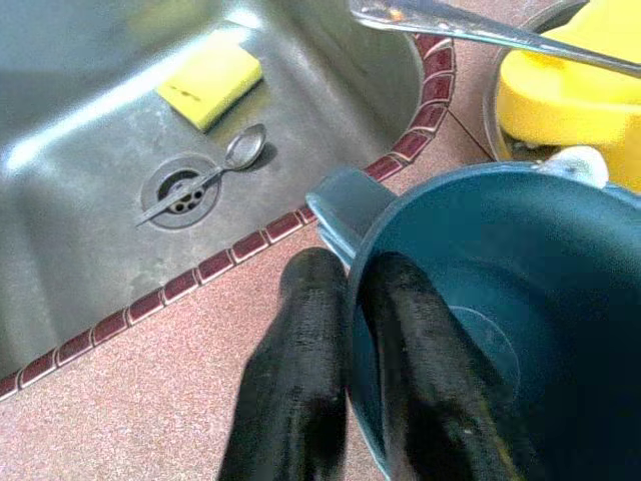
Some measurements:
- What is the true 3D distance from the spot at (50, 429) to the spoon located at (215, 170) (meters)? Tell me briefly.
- Roughly 0.281 m in a straight line.
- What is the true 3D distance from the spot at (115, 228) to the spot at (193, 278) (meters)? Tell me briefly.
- Roughly 0.259 m in a straight line.
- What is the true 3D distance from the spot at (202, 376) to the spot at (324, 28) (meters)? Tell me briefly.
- Roughly 0.318 m in a straight line.
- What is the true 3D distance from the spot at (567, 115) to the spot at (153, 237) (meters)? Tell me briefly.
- Roughly 0.370 m in a straight line.
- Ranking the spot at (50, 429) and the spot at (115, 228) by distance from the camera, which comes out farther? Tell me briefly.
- The spot at (115, 228) is further.
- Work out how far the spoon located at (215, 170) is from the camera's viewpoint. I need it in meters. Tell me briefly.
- Looks like 0.417 m.
